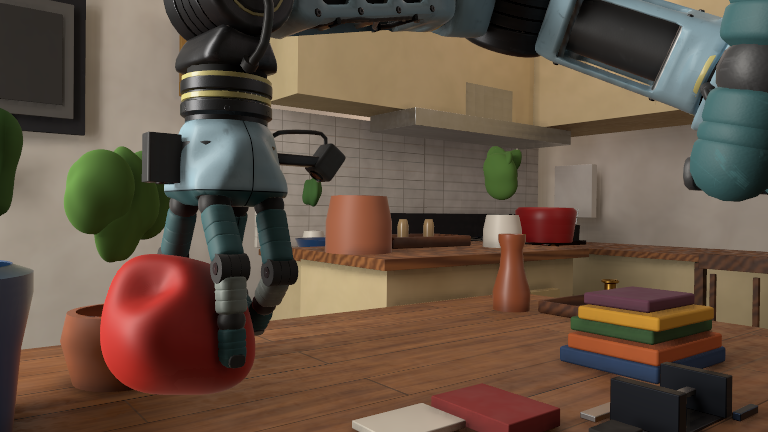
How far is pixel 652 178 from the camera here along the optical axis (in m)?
4.234

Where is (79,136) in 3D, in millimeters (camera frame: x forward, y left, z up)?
(3488, 1803, 471)

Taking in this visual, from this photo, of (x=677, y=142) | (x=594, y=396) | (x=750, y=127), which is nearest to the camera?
(x=750, y=127)

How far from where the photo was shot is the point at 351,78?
3165mm

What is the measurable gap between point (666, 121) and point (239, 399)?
3527 millimetres

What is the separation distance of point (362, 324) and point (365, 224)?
0.583 metres

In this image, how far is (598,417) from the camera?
913 mm

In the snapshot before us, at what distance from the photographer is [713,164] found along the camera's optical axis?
12.0 centimetres

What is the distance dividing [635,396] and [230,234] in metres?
0.748

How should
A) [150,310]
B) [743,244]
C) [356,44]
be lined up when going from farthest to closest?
[743,244]
[356,44]
[150,310]

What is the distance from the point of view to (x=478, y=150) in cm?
432.5

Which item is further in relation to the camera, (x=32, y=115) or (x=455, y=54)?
(x=455, y=54)

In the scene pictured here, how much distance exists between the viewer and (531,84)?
409.4 centimetres

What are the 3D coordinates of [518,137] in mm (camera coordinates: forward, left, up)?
(3863, -882, 515)

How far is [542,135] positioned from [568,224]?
0.685 m

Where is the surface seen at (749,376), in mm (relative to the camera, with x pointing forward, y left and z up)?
(1181, -733, -322)

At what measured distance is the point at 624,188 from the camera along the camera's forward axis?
4404 millimetres

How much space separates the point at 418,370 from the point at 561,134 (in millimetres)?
3299

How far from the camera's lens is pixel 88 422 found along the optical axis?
88.7 centimetres

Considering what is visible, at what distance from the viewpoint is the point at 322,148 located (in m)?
0.442

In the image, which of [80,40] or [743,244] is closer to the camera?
[80,40]

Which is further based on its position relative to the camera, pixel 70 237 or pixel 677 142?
pixel 677 142

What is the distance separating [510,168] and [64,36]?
255.5 centimetres
